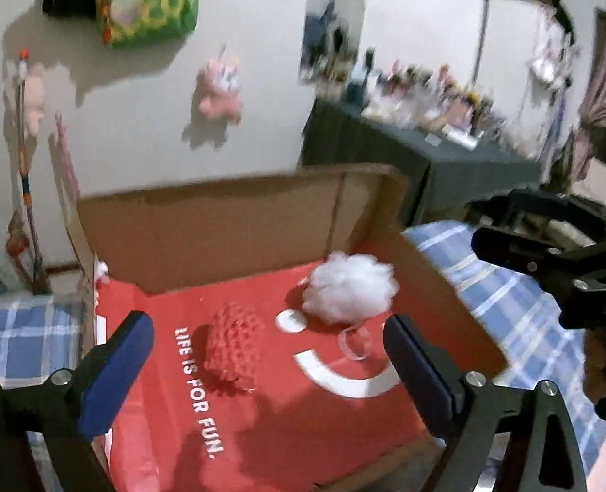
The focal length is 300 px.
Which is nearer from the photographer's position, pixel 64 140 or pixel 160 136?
pixel 64 140

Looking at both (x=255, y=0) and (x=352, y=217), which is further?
(x=255, y=0)

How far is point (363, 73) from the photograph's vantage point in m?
1.089

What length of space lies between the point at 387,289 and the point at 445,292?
0.228 feet

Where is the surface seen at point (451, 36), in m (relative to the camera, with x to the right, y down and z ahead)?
(0.911, -1.181, 1.267)

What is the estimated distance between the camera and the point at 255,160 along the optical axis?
1264 mm

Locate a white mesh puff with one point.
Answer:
[348, 292]

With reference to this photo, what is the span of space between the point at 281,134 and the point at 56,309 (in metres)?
1.149

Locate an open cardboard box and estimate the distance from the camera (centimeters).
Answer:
(231,223), 30.0 centimeters

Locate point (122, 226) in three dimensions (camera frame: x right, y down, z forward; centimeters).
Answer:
(-16.7, -1.7, 24.2)

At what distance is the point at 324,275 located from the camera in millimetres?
309

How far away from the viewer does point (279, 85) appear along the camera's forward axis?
1085mm

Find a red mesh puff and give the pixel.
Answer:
(234, 347)

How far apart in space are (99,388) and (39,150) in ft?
3.947

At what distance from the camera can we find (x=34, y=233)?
748mm

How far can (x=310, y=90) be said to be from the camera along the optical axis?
1.163m

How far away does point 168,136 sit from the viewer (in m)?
1.005

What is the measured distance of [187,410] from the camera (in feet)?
0.720

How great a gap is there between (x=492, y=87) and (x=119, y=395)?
2.142m

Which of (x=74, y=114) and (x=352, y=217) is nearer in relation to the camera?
(x=352, y=217)
